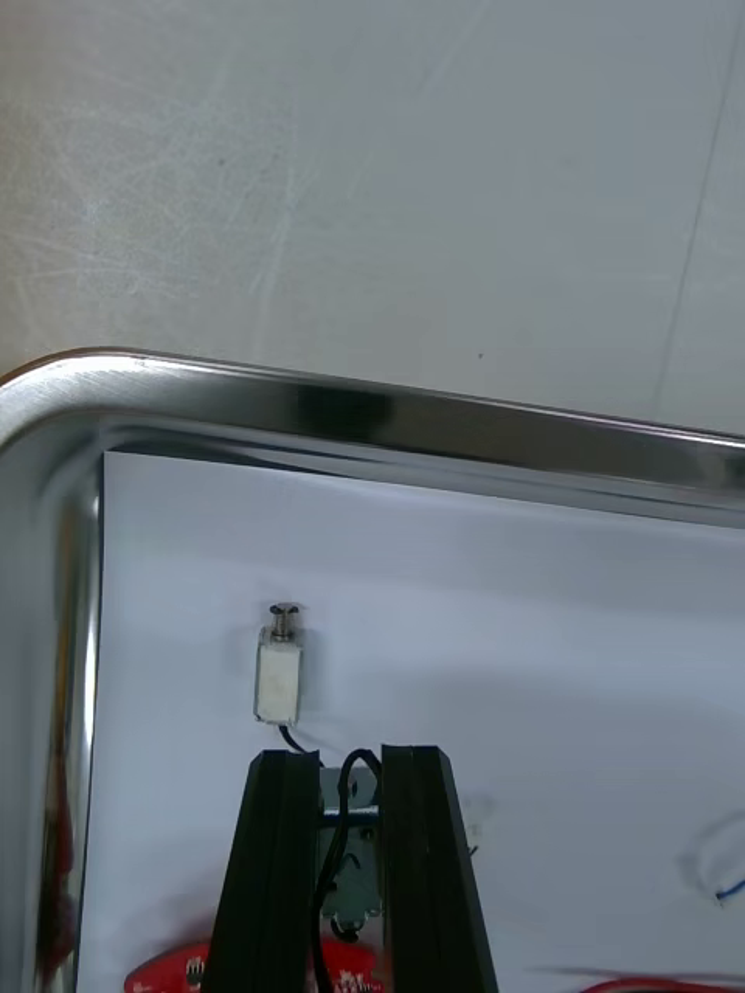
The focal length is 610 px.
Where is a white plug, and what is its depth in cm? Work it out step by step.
Pixel: (277, 680)
Edges: (275, 724), (282, 604)
Size in the image = √((282 - 275)² + (724 - 604)²) = 120 px
True size ≈ 2.8 cm
Depth = focal length · true size / size in the image = 610 · 2.8 / 120 = 14.2 cm
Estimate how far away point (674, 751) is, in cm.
16.2
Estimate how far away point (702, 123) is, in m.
0.136
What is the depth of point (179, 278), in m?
0.139
